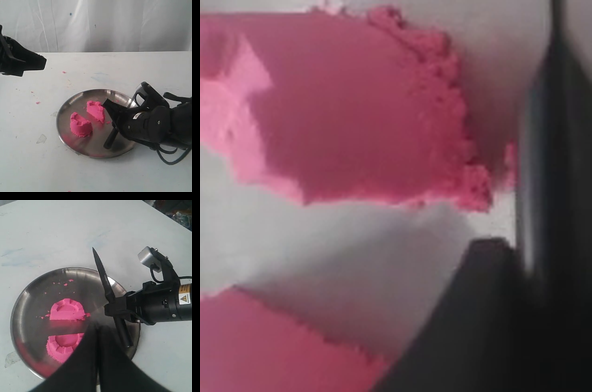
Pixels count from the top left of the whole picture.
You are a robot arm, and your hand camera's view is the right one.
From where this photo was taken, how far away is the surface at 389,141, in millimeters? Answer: Approximately 178 mm.
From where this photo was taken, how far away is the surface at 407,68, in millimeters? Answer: Approximately 188 mm.
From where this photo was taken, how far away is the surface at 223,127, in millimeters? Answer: Approximately 176 mm.
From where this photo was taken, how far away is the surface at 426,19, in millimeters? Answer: Approximately 203 mm.
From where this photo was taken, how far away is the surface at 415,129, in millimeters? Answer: Approximately 182 mm.
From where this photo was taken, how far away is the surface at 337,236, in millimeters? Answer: Approximately 220 mm.
